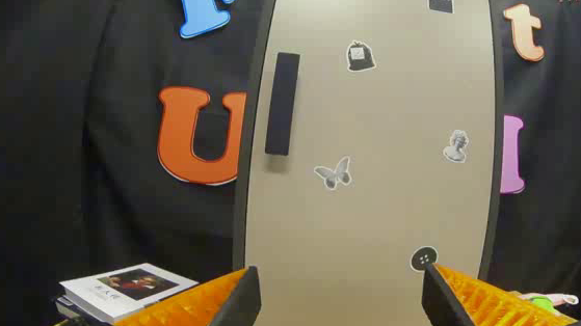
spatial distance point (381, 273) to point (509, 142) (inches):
33.4
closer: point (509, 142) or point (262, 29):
point (262, 29)
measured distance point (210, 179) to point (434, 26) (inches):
28.5
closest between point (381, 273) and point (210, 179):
point (381, 273)
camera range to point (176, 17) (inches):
36.4
